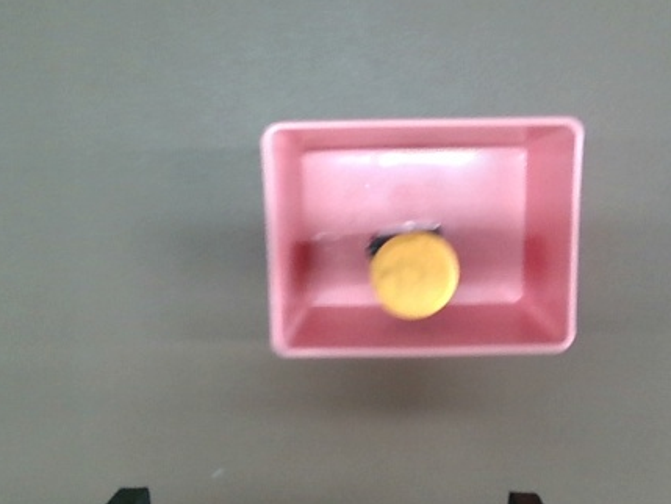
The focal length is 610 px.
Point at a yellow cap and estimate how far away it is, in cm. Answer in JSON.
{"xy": [413, 274], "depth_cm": 27.5}
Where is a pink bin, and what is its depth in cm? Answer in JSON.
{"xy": [285, 238], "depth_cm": 30.1}
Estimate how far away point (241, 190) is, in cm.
34.6
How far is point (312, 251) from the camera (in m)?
0.35
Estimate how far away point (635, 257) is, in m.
0.35
